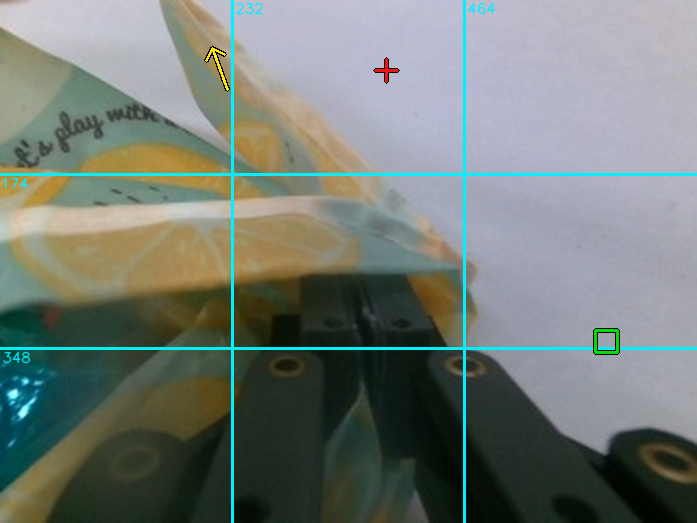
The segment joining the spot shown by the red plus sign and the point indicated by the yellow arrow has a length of 3.0 in.
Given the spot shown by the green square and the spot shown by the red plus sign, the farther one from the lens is the spot shown by the red plus sign.
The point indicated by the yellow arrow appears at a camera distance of 4.8 in.
